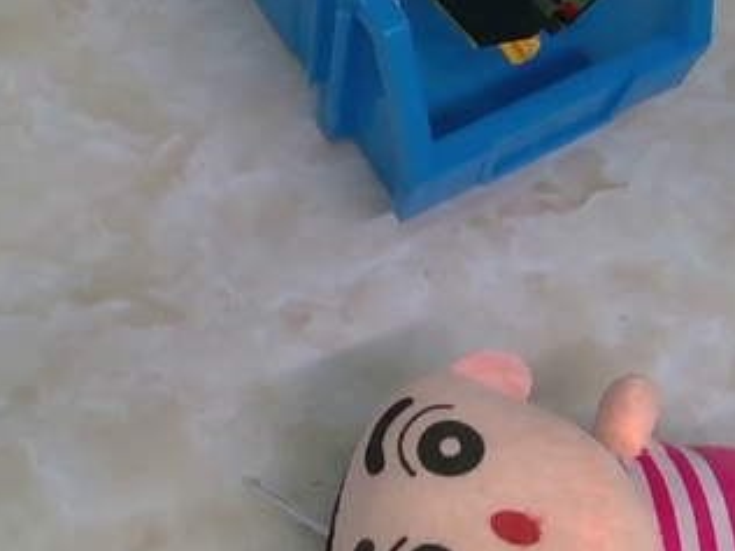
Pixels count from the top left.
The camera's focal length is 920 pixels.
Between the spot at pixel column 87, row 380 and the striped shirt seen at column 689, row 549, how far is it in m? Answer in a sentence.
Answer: The segment joining the striped shirt seen at column 689, row 549 and the spot at pixel column 87, row 380 has a length of 0.24 m.
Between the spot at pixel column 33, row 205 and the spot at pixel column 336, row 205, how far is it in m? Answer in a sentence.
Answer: The segment joining the spot at pixel column 336, row 205 and the spot at pixel column 33, row 205 has a length of 0.14 m.
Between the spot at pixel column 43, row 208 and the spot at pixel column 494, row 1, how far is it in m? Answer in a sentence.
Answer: The segment joining the spot at pixel column 494, row 1 and the spot at pixel column 43, row 208 has a length of 0.22 m.
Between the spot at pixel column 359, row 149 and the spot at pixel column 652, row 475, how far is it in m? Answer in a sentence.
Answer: The segment joining the spot at pixel column 652, row 475 and the spot at pixel column 359, row 149 has a length of 0.20 m.
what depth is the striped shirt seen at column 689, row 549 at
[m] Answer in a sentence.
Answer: Seen from the camera, the striped shirt seen at column 689, row 549 lies at a depth of 0.31 m.
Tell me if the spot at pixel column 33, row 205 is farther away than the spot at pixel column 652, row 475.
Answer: yes
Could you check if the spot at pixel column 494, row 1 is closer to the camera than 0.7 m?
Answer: yes
